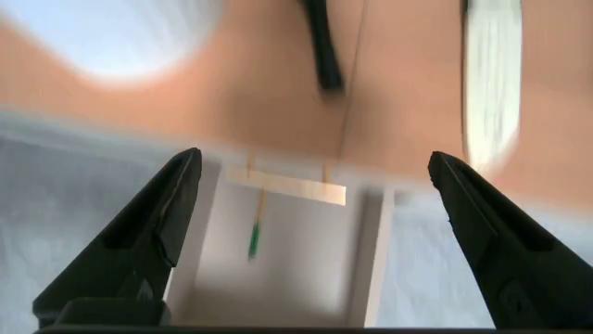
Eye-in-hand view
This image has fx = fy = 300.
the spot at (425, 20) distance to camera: 27 centimeters
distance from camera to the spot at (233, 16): 25 centimeters
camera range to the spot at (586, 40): 26 centimeters
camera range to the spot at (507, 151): 24 centimeters
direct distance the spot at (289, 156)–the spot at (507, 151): 17 centimeters
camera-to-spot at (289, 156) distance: 23 centimeters
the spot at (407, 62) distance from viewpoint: 26 centimeters
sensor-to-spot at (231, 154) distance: 24 centimeters
